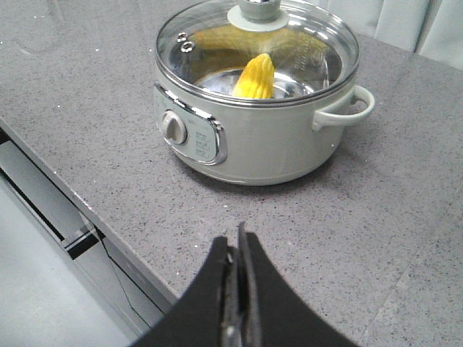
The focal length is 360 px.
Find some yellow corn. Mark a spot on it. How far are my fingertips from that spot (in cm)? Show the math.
Where the fingertips would meet: at (238, 262), depth ≈ 11.7 cm
Yellow corn: at (255, 84), depth ≈ 44.0 cm
Ahead = object depth - fingertip depth = 44.0 - 11.7 = 32.3 cm
Right of the fingertips ≈ 2.9 cm
Down from the fingertips ≈ -13.1 cm
Distance = sqrt(ahead^2 + right^2 + down^2) = sqrt(32.3^2 + 2.9^2 + (-13.1)^2) = 35.0 cm
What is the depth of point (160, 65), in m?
0.39
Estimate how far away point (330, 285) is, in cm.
35.5
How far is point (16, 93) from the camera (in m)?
0.58
